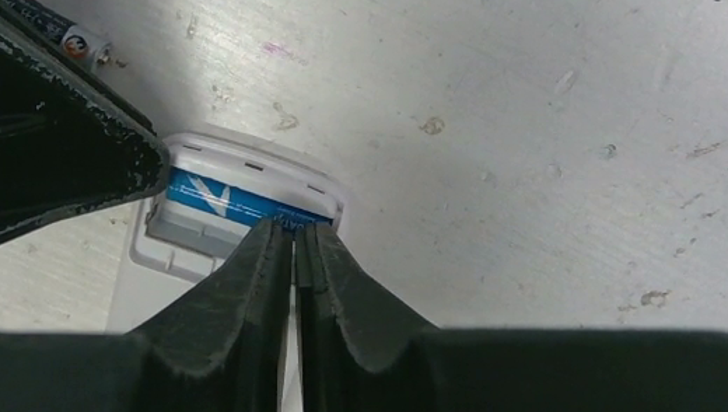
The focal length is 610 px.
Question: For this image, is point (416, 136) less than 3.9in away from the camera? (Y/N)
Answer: N.

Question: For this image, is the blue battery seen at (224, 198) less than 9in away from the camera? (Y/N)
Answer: Y.

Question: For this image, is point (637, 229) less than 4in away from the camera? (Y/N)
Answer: N.

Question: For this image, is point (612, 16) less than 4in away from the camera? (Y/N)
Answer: N.

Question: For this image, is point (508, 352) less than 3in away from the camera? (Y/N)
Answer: Y.

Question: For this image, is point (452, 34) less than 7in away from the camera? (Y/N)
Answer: Y.

